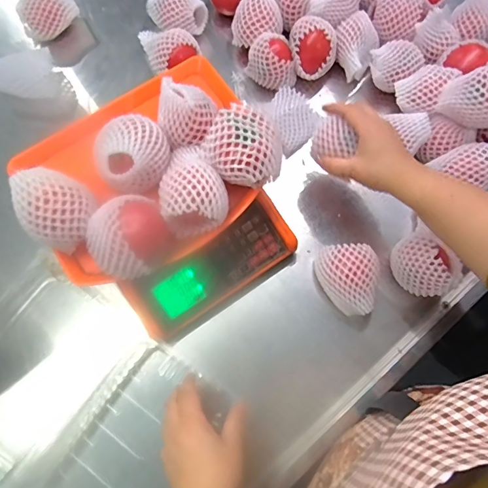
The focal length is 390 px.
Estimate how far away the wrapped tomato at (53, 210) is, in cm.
42.0
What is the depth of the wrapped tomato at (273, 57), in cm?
62.0
